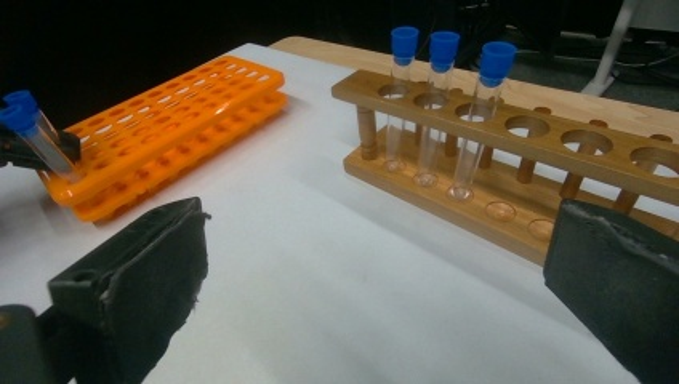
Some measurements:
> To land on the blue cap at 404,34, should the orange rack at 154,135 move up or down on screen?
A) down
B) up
B
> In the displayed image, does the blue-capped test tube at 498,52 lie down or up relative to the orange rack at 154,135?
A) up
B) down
A
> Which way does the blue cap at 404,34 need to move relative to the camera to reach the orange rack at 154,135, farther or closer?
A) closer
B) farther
B
